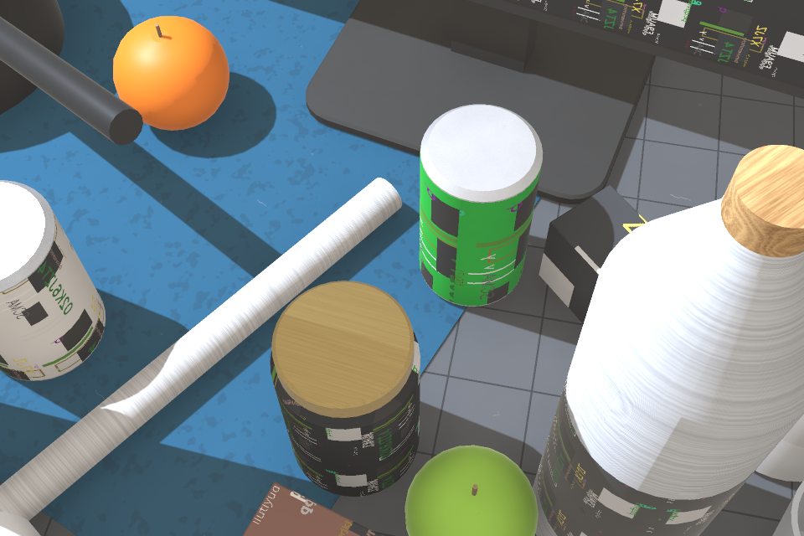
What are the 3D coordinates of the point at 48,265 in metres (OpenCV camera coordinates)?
(-0.186, -0.002, 0.528)

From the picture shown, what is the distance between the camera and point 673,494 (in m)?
0.399

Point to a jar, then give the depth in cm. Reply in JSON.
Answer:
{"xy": [348, 386], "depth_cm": 46.0}

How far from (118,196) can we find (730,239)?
18.50 inches

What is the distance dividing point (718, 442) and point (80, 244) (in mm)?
447

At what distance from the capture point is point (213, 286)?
2.081 ft

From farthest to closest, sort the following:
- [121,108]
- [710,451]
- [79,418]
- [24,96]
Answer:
1. [24,96]
2. [79,418]
3. [121,108]
4. [710,451]

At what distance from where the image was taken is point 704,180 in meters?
0.674

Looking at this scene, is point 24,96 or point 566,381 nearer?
point 566,381

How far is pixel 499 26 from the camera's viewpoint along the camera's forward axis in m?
0.681

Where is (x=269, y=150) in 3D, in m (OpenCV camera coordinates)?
(-0.092, -0.081, 0.689)

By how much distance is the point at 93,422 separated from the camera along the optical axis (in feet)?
1.839

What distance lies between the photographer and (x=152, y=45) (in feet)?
2.117

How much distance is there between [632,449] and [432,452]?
0.702ft

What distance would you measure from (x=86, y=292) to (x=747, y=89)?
1.550 feet

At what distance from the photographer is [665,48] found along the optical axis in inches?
24.60

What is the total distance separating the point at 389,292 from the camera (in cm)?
63.0

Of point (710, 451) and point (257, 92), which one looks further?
point (257, 92)
